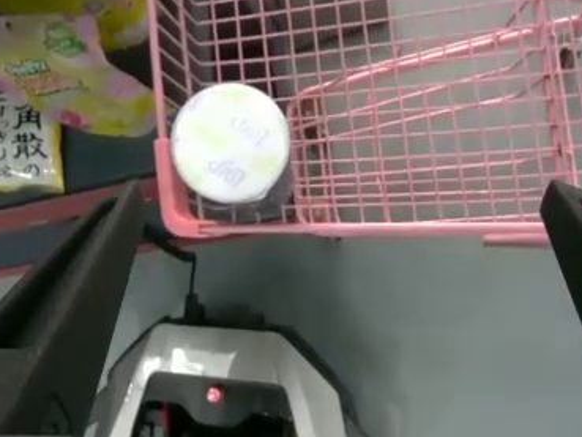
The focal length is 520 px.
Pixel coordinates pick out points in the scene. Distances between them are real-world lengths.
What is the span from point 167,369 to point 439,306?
1.836 ft

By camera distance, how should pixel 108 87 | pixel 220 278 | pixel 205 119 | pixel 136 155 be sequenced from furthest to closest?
pixel 220 278 > pixel 136 155 > pixel 108 87 > pixel 205 119

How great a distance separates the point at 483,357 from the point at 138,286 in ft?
2.517

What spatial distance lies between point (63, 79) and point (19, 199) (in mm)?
245

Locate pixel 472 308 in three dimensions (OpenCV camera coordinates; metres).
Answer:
(0.378, 0.188, 1.062)

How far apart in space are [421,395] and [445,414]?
6.2 centimetres

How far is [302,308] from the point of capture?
113.1 cm

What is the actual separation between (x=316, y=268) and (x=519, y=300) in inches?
16.73

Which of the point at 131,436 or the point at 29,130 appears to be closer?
the point at 29,130

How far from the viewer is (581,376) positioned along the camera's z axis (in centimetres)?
102.6

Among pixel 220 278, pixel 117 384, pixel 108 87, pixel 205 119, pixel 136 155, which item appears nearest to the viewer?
pixel 205 119

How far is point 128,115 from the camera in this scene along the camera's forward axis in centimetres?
58.8

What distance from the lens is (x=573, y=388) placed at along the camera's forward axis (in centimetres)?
103.1

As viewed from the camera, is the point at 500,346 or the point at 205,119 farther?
the point at 500,346

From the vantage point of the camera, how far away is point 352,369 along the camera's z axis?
3.671ft

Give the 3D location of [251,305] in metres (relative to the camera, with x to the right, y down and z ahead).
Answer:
(-0.087, 0.196, 1.152)

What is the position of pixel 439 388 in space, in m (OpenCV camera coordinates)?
(0.316, 0.363, 1.085)

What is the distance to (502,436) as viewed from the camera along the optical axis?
41.98 inches

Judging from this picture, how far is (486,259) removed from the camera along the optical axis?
1049 millimetres

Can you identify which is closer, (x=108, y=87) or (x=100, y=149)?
(x=108, y=87)

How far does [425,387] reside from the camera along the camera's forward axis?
1.091 meters

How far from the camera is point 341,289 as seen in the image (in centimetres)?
111.2

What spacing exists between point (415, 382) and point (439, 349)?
89 millimetres
